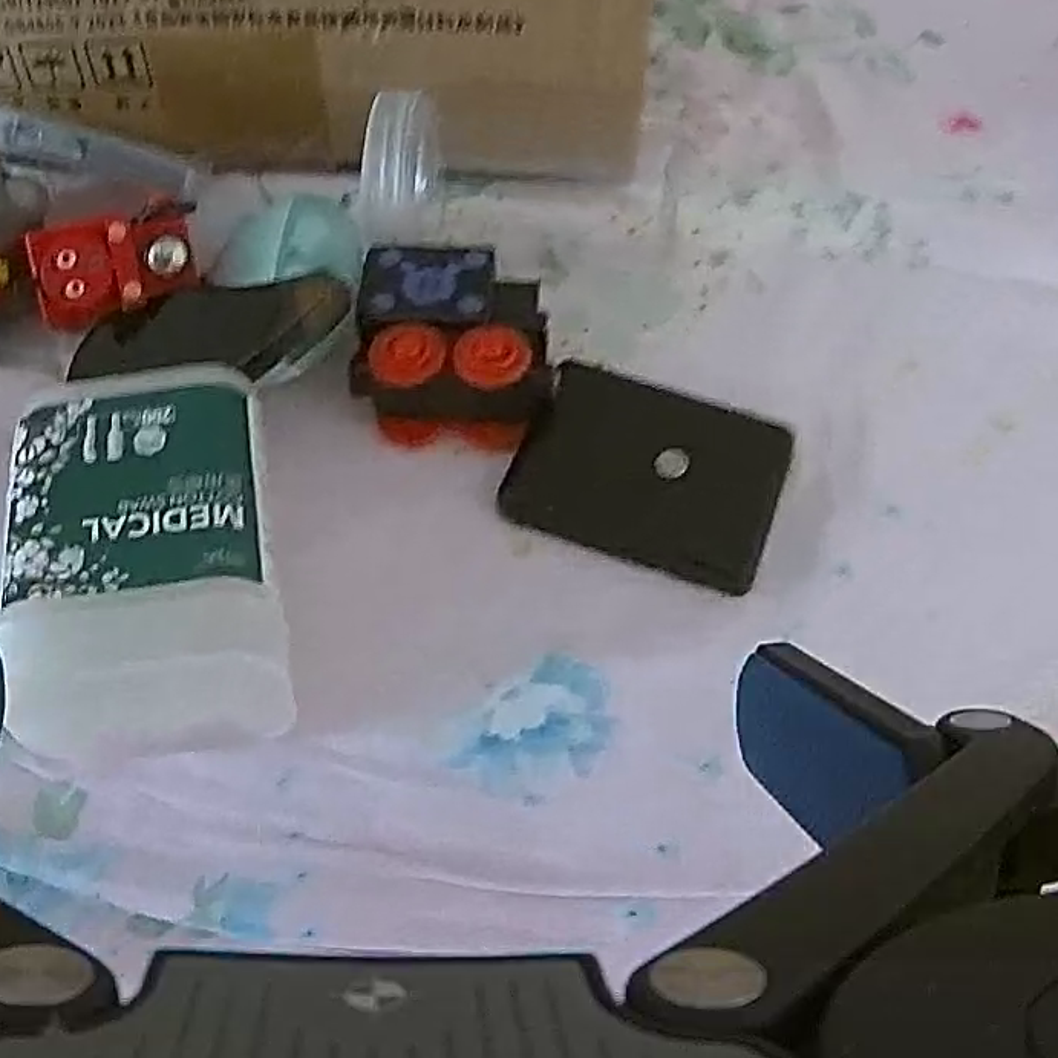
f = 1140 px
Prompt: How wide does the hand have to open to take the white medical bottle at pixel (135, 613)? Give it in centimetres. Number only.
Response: 5.9

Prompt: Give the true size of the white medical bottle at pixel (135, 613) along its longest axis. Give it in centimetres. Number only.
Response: 8.9

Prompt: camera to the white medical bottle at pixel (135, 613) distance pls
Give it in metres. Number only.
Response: 0.233

